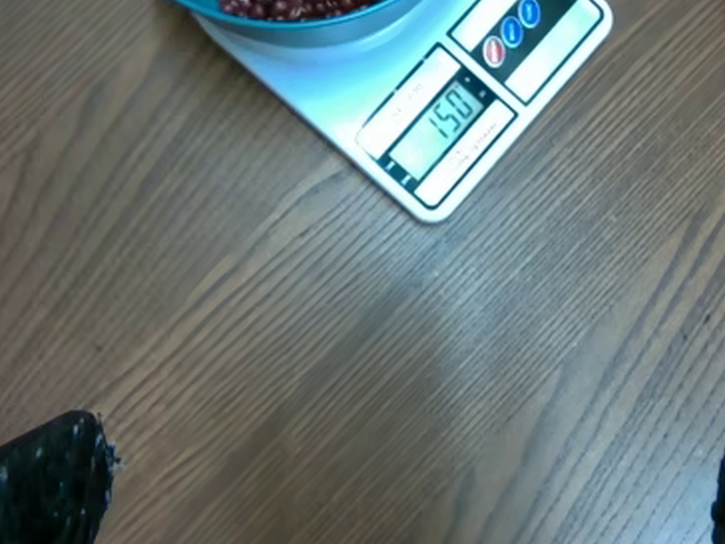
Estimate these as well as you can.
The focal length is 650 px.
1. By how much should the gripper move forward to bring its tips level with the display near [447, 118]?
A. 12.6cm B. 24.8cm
B.
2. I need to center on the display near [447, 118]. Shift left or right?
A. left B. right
B.
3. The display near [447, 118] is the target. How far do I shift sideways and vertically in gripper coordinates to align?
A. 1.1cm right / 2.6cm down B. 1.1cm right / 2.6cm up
A.
